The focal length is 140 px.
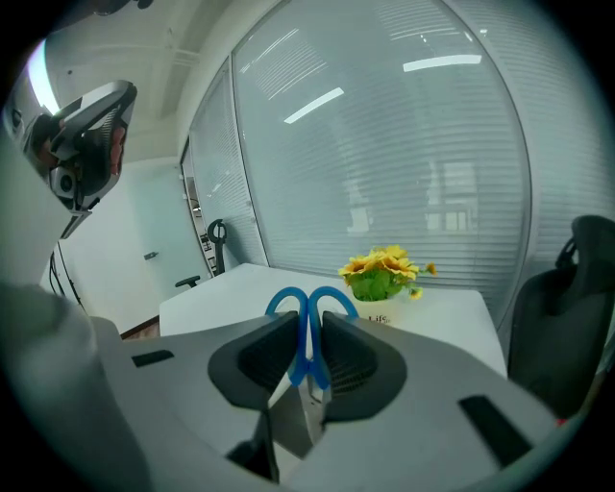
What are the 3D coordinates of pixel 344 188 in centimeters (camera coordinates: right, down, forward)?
(11.6, -17.4, 43.7)

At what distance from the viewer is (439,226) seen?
305 millimetres

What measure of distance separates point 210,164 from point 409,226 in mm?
1304

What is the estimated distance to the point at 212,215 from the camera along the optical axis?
114.1 centimetres

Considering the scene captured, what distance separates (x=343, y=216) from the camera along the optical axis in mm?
470

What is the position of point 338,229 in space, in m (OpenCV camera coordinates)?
(0.107, -0.051, 0.495)

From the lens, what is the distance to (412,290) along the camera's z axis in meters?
0.27

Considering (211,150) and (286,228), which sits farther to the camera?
(211,150)

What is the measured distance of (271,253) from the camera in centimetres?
77.3

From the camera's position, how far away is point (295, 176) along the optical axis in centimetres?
53.0

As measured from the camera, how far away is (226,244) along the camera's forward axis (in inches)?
44.00

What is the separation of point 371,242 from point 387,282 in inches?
8.59

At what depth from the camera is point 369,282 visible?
253mm

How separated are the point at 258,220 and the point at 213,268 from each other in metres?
2.04

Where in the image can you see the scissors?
(306,306)

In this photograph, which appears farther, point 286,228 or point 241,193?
point 241,193

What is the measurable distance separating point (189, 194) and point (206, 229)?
3.463 ft

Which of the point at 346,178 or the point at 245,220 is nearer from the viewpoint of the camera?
the point at 346,178
